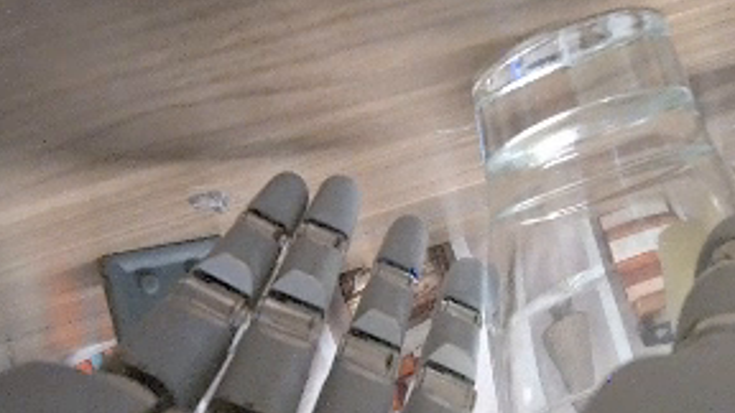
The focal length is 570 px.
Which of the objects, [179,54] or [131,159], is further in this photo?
[131,159]

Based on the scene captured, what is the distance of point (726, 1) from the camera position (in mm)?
173

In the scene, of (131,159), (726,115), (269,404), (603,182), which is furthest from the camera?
(726,115)

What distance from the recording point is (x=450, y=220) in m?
0.492

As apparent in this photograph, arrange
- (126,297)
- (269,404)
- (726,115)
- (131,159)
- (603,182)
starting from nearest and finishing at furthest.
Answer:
(269,404) < (603,182) < (131,159) < (126,297) < (726,115)

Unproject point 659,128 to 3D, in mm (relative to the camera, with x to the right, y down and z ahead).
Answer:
(62, -15, 120)

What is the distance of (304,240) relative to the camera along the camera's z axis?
134mm

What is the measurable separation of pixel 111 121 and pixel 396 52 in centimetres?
6.7

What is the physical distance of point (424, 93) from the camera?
177 mm

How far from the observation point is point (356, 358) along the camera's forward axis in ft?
0.396

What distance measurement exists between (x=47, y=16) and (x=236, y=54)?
0.035m

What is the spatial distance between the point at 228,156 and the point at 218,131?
0.023 meters

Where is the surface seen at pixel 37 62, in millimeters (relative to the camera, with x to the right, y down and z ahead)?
(-57, -22, 109)

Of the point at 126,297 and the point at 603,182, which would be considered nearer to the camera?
the point at 603,182

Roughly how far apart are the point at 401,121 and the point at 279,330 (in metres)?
0.101

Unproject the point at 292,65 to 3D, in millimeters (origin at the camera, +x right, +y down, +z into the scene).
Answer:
(-16, -28, 136)

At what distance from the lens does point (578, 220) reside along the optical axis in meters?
0.121

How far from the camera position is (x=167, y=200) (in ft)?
0.681

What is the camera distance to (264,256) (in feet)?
0.418

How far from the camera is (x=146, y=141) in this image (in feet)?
0.509

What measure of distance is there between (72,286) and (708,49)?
12.18 inches

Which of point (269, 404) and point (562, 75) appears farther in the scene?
point (562, 75)

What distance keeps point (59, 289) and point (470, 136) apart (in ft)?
0.730
